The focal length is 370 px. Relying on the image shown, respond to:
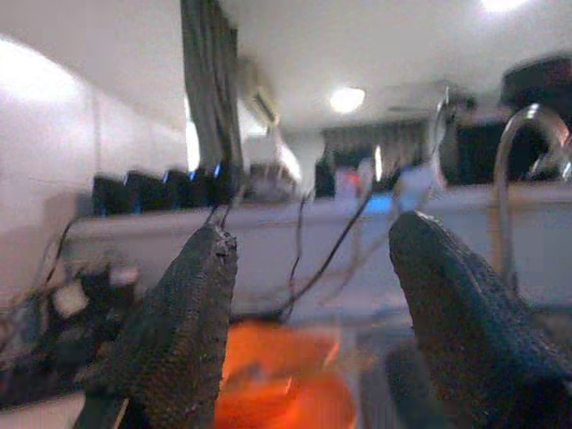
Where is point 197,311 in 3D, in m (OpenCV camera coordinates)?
(-0.018, 0.018, 0.071)

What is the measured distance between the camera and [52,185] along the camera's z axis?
0.79 m

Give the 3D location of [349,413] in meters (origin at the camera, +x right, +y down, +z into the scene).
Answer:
(0.062, 0.196, 0.365)

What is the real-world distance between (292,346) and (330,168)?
41.3 centimetres

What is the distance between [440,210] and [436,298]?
2.070ft

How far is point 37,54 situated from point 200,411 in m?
0.95

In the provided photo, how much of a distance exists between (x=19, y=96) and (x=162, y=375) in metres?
0.89

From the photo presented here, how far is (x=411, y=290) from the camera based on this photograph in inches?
3.61

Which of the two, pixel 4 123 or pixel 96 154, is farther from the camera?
pixel 96 154

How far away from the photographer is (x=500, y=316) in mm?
61

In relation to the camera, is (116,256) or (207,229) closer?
(207,229)

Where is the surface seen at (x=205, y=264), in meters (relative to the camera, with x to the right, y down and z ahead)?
(-0.019, 0.010, 0.081)

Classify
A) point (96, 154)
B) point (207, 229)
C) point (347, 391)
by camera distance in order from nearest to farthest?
1. point (207, 229)
2. point (347, 391)
3. point (96, 154)

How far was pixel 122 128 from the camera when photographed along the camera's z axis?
1.03 m

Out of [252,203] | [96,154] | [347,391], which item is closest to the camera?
[347,391]

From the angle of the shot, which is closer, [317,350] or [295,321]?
[317,350]

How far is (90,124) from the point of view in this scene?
908 millimetres

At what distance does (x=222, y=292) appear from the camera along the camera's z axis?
0.09 metres

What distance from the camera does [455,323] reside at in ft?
0.23

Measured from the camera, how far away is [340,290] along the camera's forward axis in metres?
0.70

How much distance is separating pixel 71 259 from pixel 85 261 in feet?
0.14

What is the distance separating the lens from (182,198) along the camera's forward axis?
829 mm

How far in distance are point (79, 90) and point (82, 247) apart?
0.39 metres
